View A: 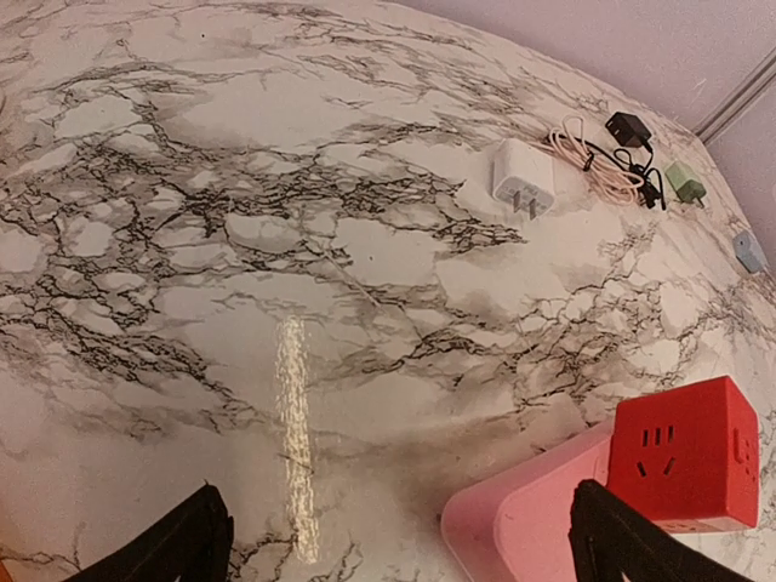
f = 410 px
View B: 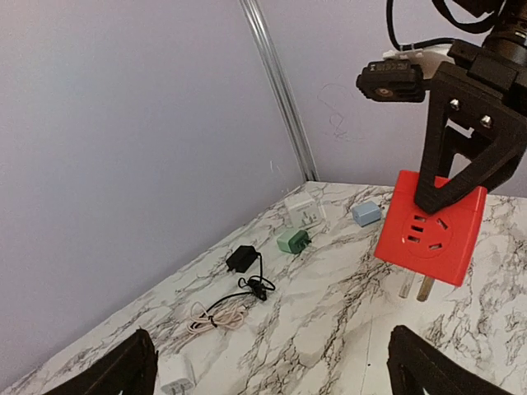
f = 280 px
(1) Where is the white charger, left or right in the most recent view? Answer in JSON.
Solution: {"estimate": "left"}
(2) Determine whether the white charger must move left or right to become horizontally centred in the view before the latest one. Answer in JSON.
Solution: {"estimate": "left"}
